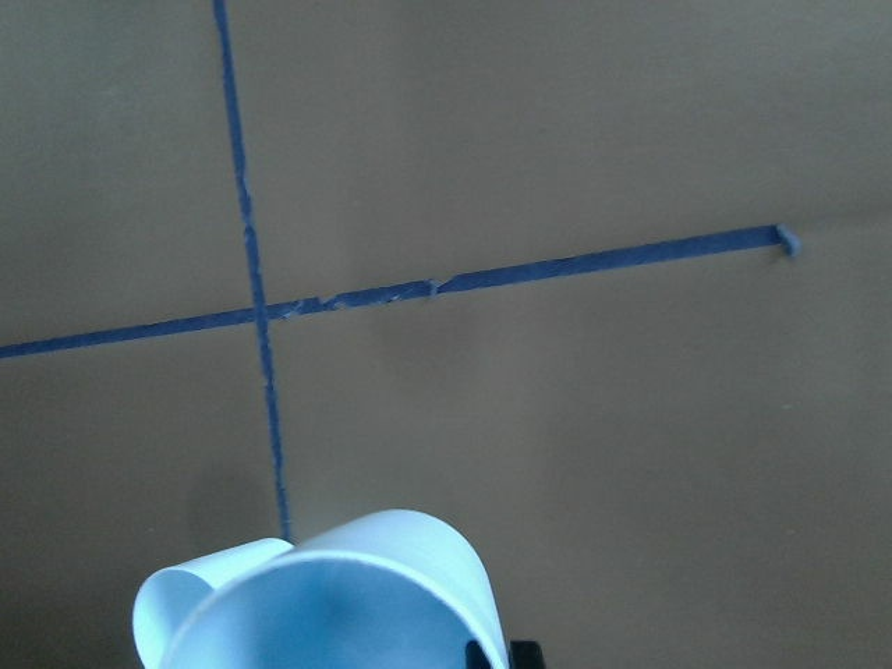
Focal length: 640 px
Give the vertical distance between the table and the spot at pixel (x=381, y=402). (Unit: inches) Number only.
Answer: 0.0
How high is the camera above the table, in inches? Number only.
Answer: 13.7
